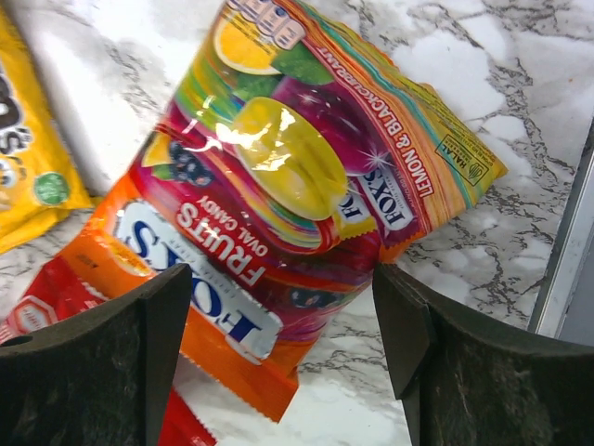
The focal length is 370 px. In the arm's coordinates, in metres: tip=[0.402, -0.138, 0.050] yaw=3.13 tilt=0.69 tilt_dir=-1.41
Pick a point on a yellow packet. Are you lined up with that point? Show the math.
Yellow packet: pixel (42, 188)
Spot straight below the gripper: (282, 268)
Gap right in the image ≈ -0.118 m
Gap up in the image ≈ 0.031 m
Image right, in the arm's axes = (cos(yaw), sin(yaw)) = (cos(3.13), sin(3.13)) = (-1.000, 0.012)
Image up, in the arm's axes = (-sin(yaw), cos(yaw)) = (-0.012, -1.000)
Move = gap right × image right + gap up × image up = -0.118 × (-1.000, 0.012) + 0.031 × (-0.012, -1.000) = (0.118, -0.032) m
Target = tip + move = (0.402, -0.138) + (0.118, -0.032) = (0.520, -0.170) m
Length of the move = √(0.118² + (-0.032)²) = 0.122 m
Lined up (within 0.02 m)? 0.122 ≥ 0.02, so no
